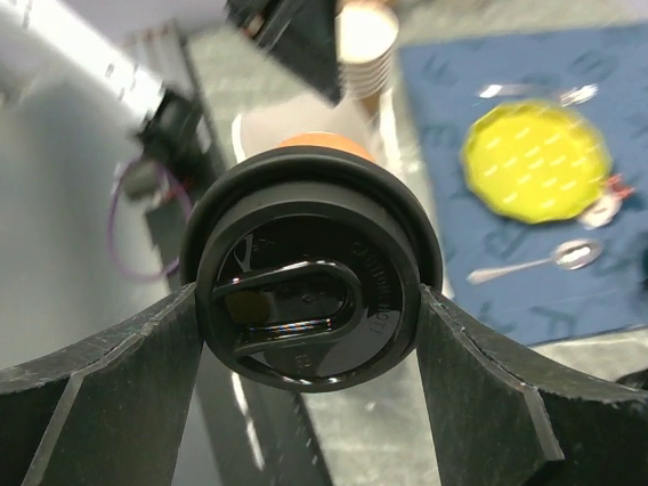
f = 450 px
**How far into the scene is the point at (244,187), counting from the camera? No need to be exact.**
14 cm

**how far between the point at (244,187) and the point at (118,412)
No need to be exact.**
7 cm

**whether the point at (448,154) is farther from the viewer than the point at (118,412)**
yes

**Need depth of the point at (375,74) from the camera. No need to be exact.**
58 cm

